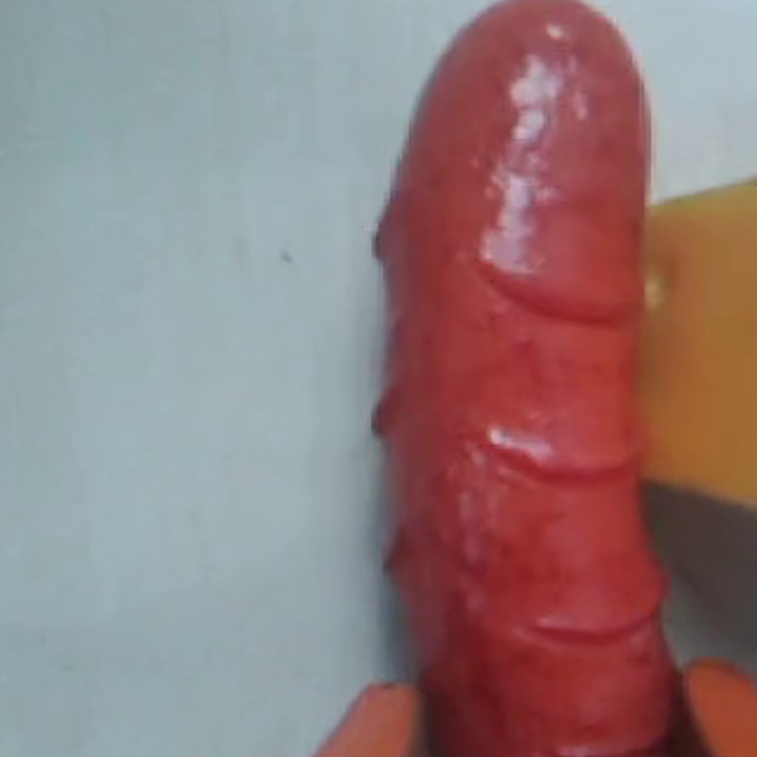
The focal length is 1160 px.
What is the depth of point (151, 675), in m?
0.133
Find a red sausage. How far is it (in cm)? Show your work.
Position in the image: (511, 233)
Edges: (387, 447), (641, 434)
Apparent size = √((641 − 387)² + (447 − 434)²) = 254 px
Real size ≈ 2.5 cm
Distance = focal length × real size ÷ apparent size = 1160 × 2.5 ÷ 254 = 11.4 cm
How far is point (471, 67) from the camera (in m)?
0.111
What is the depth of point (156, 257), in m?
0.132
